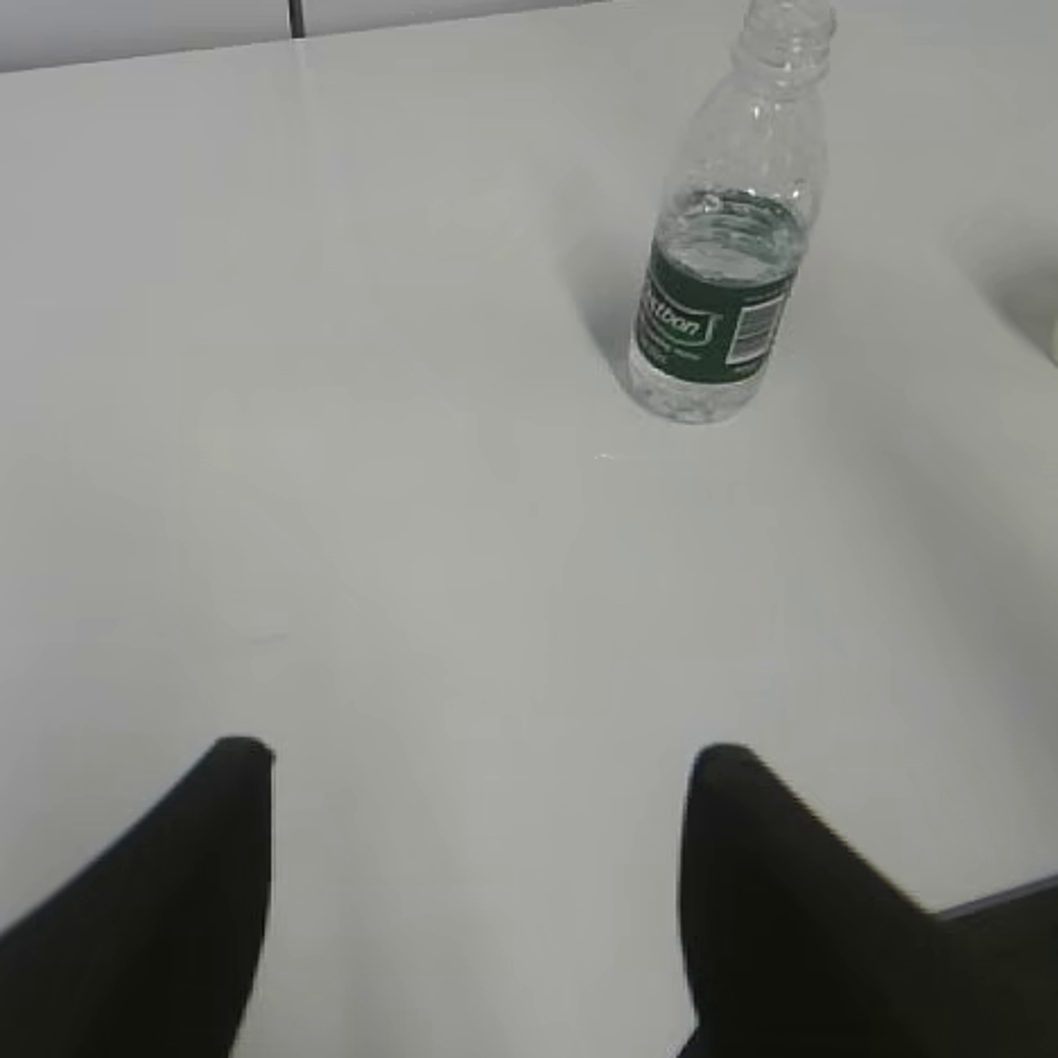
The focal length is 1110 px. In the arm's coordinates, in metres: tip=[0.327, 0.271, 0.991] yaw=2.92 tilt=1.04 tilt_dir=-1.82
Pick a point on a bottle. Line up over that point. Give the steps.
Bottle: pixel (724, 245)
Where the gripper would land: below the picture
Gap right in the picture ~ 0.093 m
Gap up in the picture ~ 0.278 m
Picture right, in the arm's axes = (cos(yaw), sin(yaw)) = (cos(2.92), sin(2.92)) = (-0.976, 0.220)
Picture up, in the arm's axes = (-sin(yaw), cos(yaw)) = (-0.220, -0.976)
Move = gap right * picture right + gap up * picture up = 0.093 * (-0.976, 0.220) + 0.278 * (-0.220, -0.976) = (-0.152, -0.251) m
Goal = tip + move = (0.327, 0.271) + (-0.152, -0.251) = (0.175, 0.020) m
Distance to move = sqrt((-0.152)**2 + (-0.251)**2) = 0.293 m
Lined up to begin with (within 0.02 m)? 0.293 >= 0.02, so no
